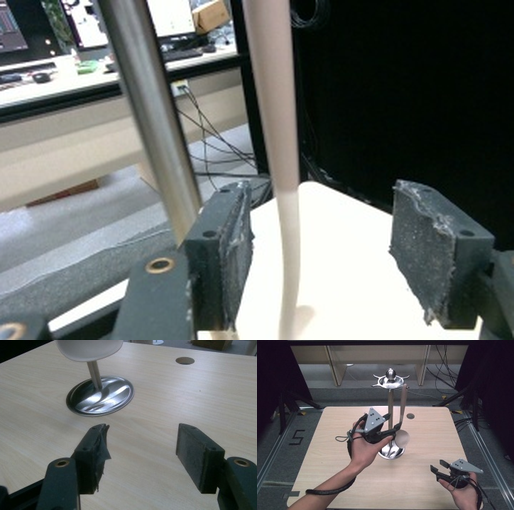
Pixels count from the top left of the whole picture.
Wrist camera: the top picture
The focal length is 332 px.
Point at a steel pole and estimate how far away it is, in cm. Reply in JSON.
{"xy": [151, 114], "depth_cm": 13.2}
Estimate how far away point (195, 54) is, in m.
1.717
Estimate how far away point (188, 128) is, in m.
1.723
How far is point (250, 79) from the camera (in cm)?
141.1
